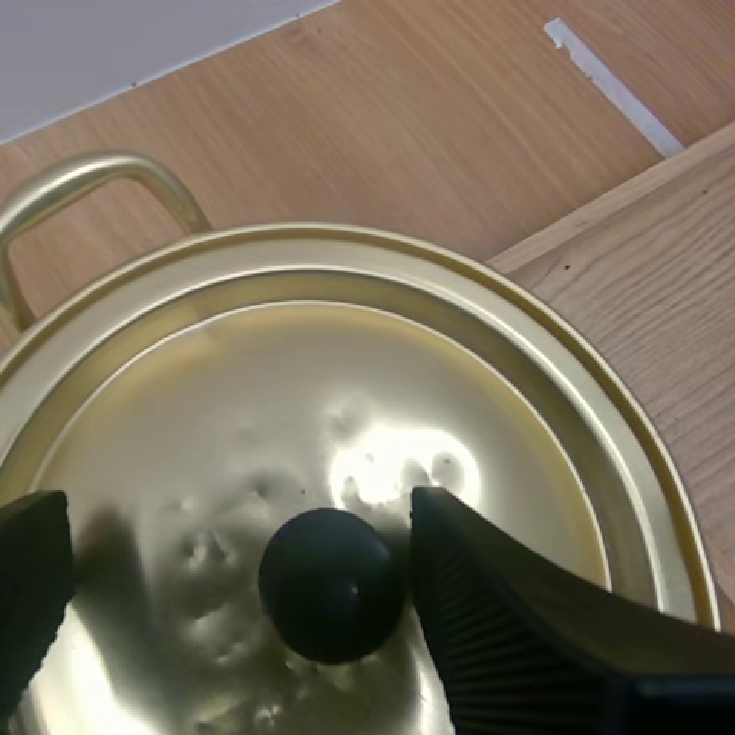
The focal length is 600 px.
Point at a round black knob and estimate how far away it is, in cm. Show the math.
Pixel: (331, 585)
Opposite edges: (276, 532), (384, 640)
Size in pixels = sqrt((384 - 276)^2 + (640 - 532)^2) = 153 px
Actual size: about 2.7 cm
Depth = focal length * actual size / size in pixels = 600 * 2.7 / 153 = 10.6 cm
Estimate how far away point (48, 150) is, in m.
0.239
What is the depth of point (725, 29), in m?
0.288
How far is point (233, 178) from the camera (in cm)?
24.1
